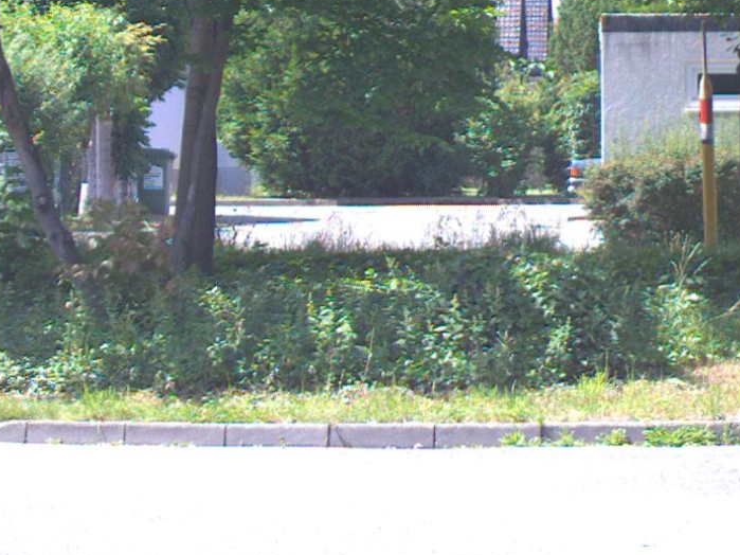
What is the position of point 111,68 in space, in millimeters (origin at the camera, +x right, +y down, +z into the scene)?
(-3463, -2789, 48511)

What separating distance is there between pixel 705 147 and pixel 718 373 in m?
17.8

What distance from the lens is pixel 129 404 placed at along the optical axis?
18.0 m

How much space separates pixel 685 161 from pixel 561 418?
63.5ft

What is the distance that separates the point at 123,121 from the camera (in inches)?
2051

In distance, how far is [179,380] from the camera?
18.8 m

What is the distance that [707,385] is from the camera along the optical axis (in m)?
18.7

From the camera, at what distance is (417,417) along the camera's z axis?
17.7 metres

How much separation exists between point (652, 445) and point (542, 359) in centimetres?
145

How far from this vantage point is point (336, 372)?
18.7 meters

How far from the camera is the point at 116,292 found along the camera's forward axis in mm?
20704

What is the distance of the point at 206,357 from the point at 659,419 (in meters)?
2.55

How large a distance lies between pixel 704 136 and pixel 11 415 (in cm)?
2005

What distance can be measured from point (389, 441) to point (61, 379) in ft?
7.88

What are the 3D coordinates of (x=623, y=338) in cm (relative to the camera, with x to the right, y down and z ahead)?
(131, 31, 1889)

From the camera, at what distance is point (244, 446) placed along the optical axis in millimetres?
17586

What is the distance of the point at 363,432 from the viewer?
17.5m

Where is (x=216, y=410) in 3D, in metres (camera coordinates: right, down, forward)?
(-0.76, 0.65, 17.91)
